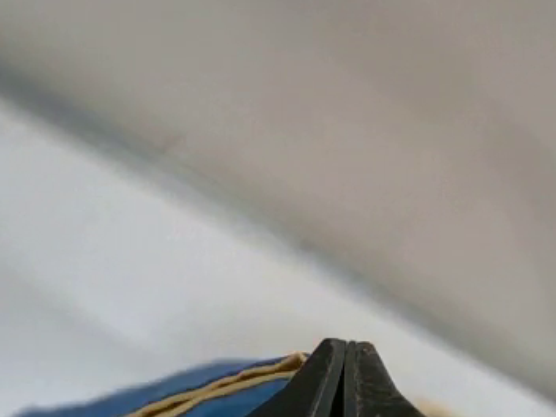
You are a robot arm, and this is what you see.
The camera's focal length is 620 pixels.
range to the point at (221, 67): 560 mm.
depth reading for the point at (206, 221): 649 mm.
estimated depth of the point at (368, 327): 723 mm.
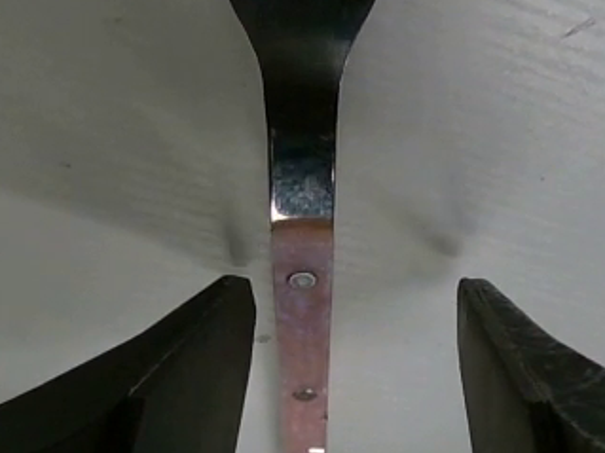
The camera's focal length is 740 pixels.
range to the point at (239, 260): 153 mm.
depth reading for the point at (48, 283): 160 mm.
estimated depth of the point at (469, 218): 143 mm.
